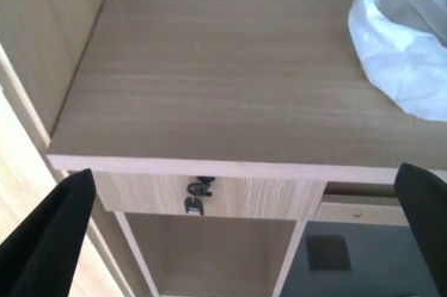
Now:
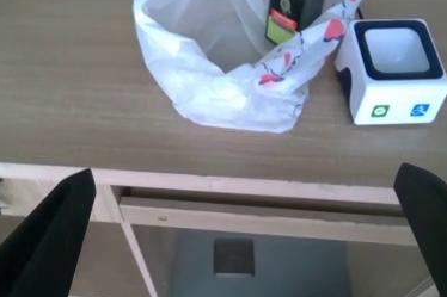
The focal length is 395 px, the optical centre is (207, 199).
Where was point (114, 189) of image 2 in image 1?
[327, 186]
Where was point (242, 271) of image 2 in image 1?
[338, 268]
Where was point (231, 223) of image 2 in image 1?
hidden
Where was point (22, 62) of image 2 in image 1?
[216, 60]
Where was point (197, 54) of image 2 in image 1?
[443, 48]
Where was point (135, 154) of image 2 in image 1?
[372, 150]
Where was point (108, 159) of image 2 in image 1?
[347, 156]
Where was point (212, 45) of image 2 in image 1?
hidden
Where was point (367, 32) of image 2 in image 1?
out of view
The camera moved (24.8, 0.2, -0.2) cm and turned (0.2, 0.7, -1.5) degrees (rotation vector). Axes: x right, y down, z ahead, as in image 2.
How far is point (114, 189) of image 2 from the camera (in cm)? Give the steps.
Same point in image 1: (327, 186)
Lens distortion: small
With the camera's turn undone = (327, 186) rotated by (-0.2, -0.7, 1.5) degrees = (322, 190)
Disparity in x = 322 − 114 = 208 px
Pixels from centre = 322 − 207 = 115 px
Depth = (focal length × move right − pixels from centre × move ahead) / disparity = (395 × 24.8 − 115 × (-0.2)) / 208 = (9796 − (-23)) / 208 = 9819 / 208 = 47.2 cm
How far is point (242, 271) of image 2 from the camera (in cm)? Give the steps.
Same point in image 1: (338, 268)
Lens distortion: small
With the camera's turn undone = (338, 268) rotated by (-0.2, -0.7, 1.5) degrees = (331, 272)
Disparity in x = 331 − 242 = 89 px
Pixels from centre = 331 − 207 = 124 px
Depth = (focal length × move right − pixels from centre × move ahead) / disparity = (395 × 24.8 − 124 × (-0.2)) / 89 = (9796 − (-24.8)) / 89 = 9820.8 / 89 = 110.3 cm
